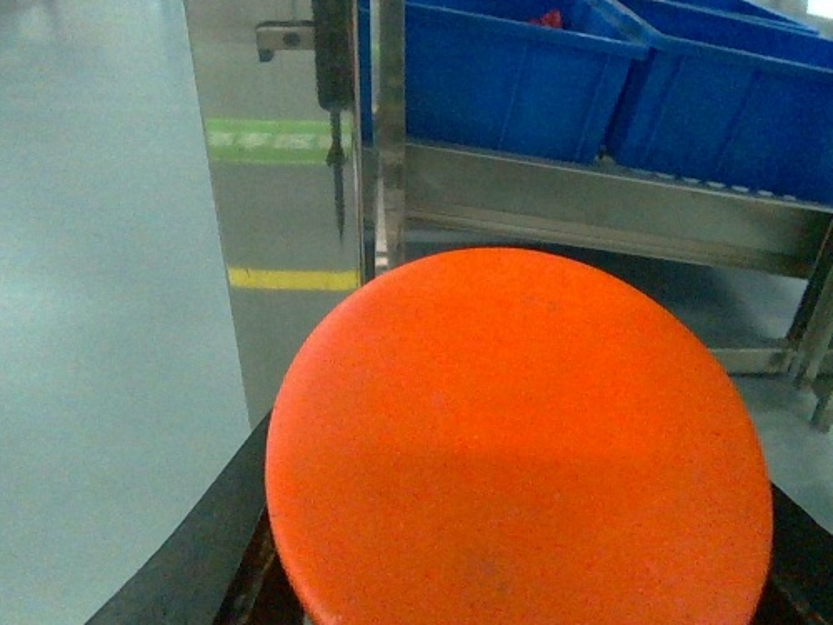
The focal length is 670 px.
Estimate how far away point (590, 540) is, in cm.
6.0
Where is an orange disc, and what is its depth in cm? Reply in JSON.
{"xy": [513, 457], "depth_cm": 6.2}
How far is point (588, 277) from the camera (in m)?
0.072
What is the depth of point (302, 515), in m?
0.062
